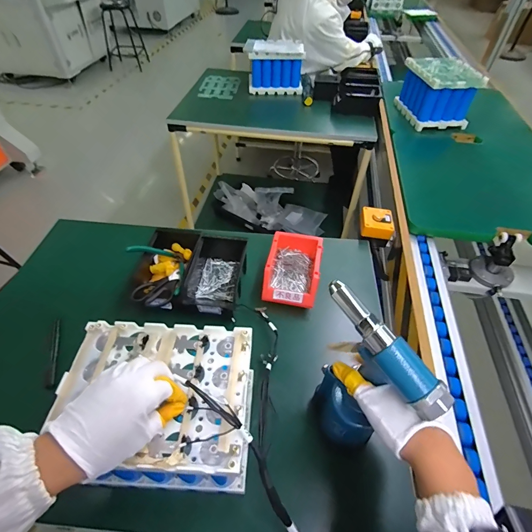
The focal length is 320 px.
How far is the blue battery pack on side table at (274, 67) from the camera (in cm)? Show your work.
Edges: (244, 51), (304, 51)
True span ≈ 26.9 cm
Apparent span = 304 - 244 = 60 px
Depth = focal length × true span / apparent span = 320 × 26.9 / 60 = 143.5 cm
